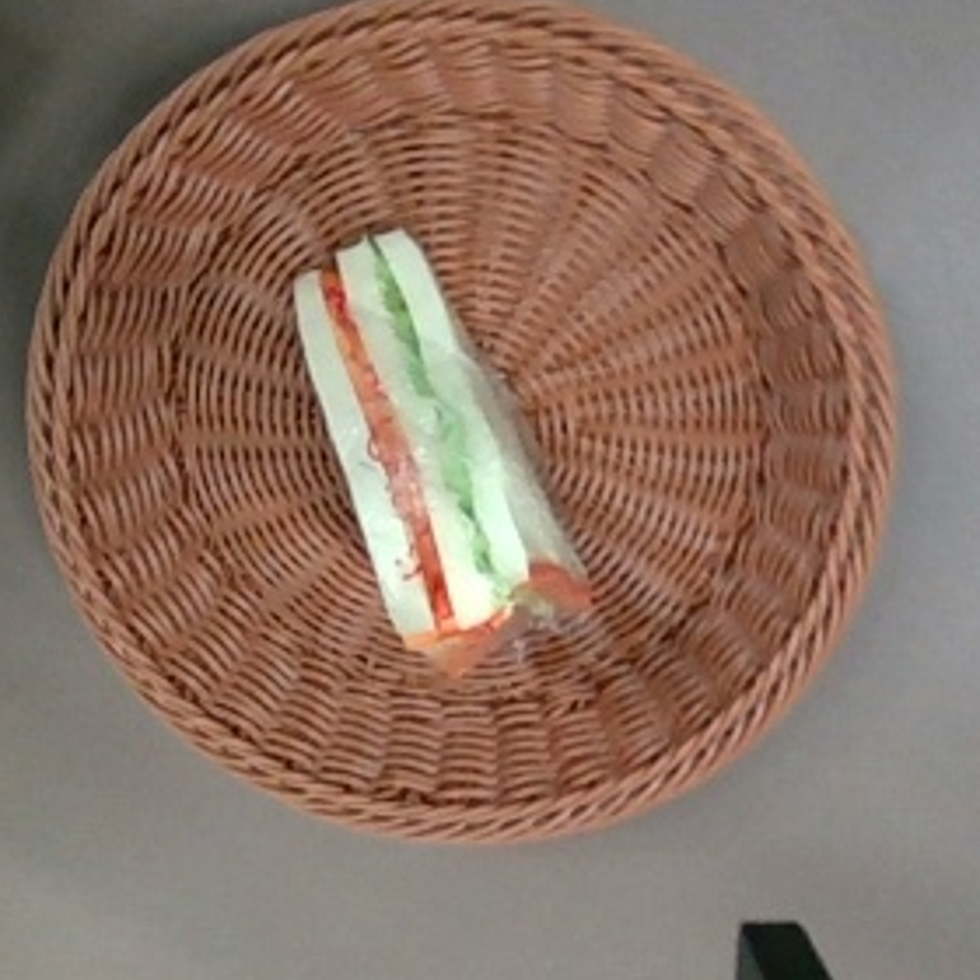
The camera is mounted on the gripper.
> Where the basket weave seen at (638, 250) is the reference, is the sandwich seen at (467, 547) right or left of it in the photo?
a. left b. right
a
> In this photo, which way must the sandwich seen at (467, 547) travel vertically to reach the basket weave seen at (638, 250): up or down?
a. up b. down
a
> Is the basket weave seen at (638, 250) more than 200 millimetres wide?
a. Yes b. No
a
